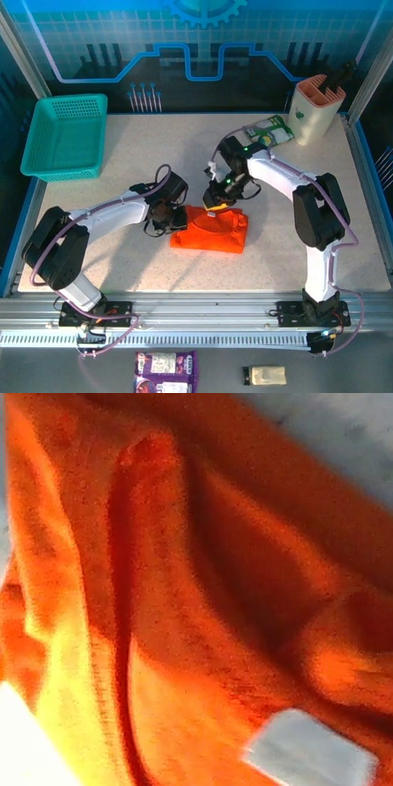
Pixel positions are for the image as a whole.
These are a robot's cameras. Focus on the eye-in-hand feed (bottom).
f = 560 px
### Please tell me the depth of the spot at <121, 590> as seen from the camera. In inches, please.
5.7 inches.

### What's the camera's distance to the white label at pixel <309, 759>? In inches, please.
4.5 inches.

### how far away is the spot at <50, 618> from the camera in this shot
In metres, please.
0.173 metres.

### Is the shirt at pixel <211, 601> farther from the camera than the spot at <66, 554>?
No.

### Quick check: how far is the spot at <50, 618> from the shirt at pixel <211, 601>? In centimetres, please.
6.7 centimetres.

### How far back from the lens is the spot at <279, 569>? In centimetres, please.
12.6 centimetres.

